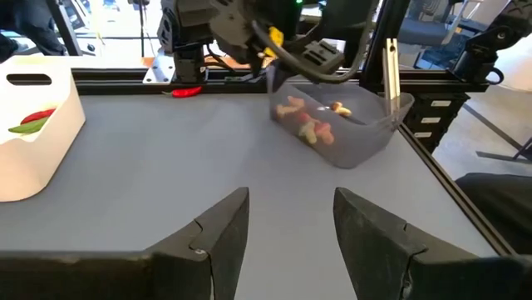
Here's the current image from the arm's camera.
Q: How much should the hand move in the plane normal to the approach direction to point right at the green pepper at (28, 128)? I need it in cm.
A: left: 34.8 centimetres; down: 4.0 centimetres
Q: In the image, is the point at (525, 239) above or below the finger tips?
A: below
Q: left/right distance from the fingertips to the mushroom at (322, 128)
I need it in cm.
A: right: 6.2 centimetres
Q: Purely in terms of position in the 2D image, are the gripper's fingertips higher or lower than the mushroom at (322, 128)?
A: lower
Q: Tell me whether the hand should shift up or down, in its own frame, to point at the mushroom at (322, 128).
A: down
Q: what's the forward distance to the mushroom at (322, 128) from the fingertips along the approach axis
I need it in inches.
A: 10.2 inches
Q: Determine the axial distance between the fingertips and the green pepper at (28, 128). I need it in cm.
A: 26.5 centimetres
